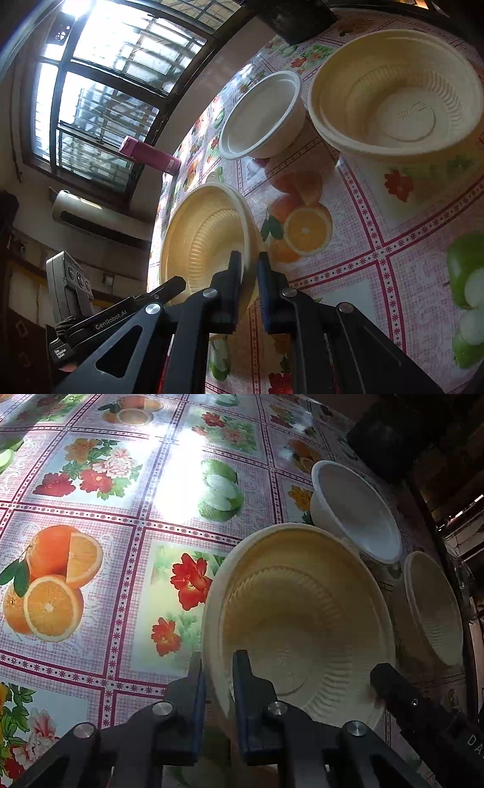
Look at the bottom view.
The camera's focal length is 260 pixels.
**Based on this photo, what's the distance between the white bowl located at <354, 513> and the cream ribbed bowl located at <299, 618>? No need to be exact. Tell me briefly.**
Around 18 centimetres, point to point.

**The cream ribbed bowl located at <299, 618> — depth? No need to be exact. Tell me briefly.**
It's roughly 18 centimetres from the lens.

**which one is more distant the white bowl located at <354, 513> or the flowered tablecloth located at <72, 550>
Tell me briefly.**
I think the white bowl.

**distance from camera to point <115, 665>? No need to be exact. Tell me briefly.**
Maybe 14 centimetres.

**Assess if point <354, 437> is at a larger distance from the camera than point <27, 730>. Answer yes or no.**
yes

